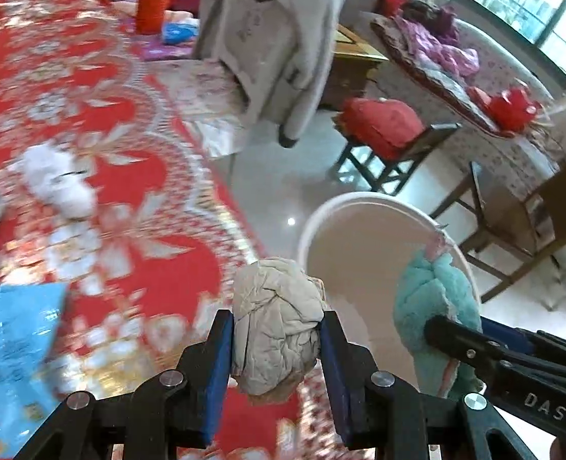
Q1. the depth at the surface at <80, 458>?
A1. 0.044 m

Q2. Along the camera's optical axis, how much farther is the surface at <174, 7> than the surface at <350, 317>?
A2. 0.612 m

Q3. Let me know the depth of the surface at <356, 121>.
A3. 1.232 m

Q4. Depth to the surface at <110, 282>, please.
A4. 0.193 m

Q5. Report the depth difference of the surface at <109, 62> with respect to the surface at <125, 322>.
A5. 0.154 m

Q6. From the surface at <109, 62>, how far is the surface at <350, 317>?
A6. 0.580 m

